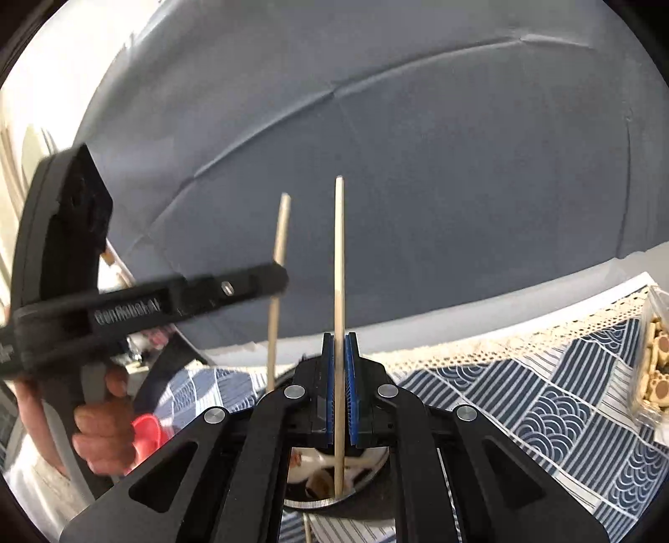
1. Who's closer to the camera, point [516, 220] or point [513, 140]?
point [513, 140]
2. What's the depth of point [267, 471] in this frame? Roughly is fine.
46 millimeters
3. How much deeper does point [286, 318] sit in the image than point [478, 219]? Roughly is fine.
172 millimeters
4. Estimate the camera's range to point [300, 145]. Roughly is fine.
243 millimeters
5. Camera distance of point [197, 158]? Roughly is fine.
270 millimeters
